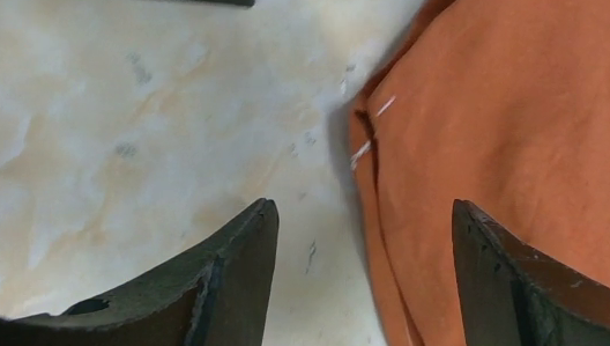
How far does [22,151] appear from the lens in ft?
0.518

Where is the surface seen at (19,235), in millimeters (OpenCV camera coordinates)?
(-84, 18, 159)

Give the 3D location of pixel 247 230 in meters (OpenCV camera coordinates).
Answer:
(-0.013, 0.013, 0.119)

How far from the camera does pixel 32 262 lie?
6.32 inches

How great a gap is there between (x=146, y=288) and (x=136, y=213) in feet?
0.267

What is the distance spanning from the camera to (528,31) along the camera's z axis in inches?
7.10

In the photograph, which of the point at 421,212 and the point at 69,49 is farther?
the point at 421,212

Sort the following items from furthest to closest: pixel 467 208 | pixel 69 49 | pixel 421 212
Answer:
pixel 421 212, pixel 69 49, pixel 467 208

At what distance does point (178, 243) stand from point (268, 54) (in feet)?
0.223

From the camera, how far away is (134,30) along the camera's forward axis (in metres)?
0.160

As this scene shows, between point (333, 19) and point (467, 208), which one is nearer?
point (467, 208)

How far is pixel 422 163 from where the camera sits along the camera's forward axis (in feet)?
0.586

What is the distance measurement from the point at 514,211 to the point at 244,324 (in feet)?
0.390

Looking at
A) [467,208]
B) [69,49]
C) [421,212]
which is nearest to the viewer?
[467,208]

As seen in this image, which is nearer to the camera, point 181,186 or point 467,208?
point 467,208

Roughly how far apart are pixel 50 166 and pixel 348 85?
0.318 ft

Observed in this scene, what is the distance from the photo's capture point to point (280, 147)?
0.560 feet

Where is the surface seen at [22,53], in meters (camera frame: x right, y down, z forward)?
(-0.083, -0.036, 0.156)

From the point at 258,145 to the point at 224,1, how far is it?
0.047 m

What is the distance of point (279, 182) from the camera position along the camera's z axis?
171 millimetres

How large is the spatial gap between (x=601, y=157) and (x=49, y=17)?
202mm

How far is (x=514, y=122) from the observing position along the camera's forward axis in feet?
0.596

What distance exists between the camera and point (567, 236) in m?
0.188
